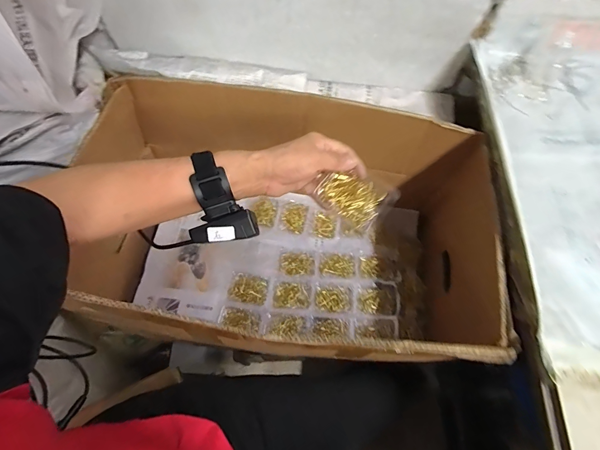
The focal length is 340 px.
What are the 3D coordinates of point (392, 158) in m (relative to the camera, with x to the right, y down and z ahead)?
(0.165, -0.118, 0.594)

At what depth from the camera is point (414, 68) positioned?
60.0cm

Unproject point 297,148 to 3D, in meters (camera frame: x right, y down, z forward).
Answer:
(-0.002, -0.084, 0.377)

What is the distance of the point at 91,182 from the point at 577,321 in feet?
1.705

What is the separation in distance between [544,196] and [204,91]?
508mm

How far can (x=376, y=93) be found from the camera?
0.636 meters

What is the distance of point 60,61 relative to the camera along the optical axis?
17.76 inches

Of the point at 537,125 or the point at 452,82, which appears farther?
the point at 452,82

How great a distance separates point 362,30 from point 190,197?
0.405m

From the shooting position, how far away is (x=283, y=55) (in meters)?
0.603

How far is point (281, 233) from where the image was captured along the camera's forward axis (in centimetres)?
74.5

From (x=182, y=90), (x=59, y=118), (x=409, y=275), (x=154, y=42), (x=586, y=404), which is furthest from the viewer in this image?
(x=409, y=275)

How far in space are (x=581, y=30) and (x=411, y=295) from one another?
0.530m

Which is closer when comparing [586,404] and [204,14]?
[586,404]

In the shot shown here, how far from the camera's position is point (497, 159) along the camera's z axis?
0.468m

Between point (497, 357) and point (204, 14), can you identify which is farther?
point (204, 14)

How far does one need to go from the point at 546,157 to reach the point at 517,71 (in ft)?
0.549

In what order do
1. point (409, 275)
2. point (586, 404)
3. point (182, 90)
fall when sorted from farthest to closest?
1. point (409, 275)
2. point (182, 90)
3. point (586, 404)

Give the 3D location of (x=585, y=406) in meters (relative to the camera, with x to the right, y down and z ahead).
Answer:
(0.296, 0.188, 0.336)

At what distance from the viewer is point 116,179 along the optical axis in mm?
326

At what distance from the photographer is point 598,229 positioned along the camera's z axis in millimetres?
406

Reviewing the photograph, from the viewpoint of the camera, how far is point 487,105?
1.668ft

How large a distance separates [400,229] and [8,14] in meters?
0.693
